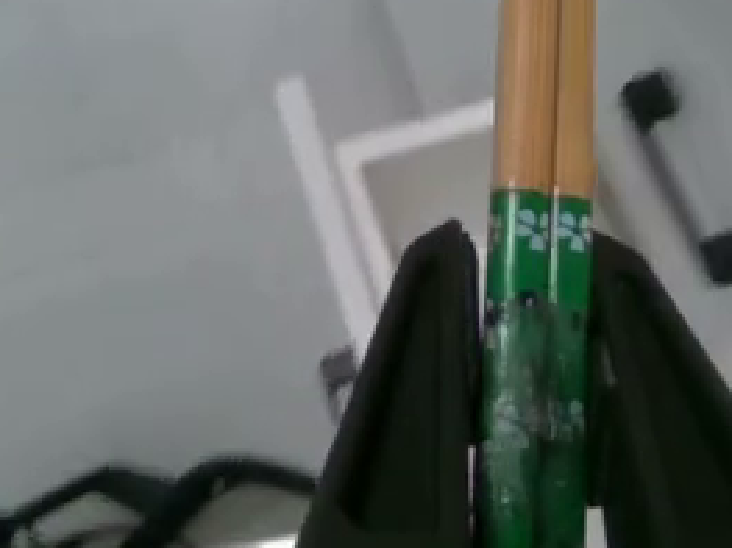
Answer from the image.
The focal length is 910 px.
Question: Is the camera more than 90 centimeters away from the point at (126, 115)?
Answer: yes

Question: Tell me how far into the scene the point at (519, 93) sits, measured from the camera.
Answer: 10.6 centimeters or so.

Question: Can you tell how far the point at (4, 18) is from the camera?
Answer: Estimated at 127.7 centimeters.

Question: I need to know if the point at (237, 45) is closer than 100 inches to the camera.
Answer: yes

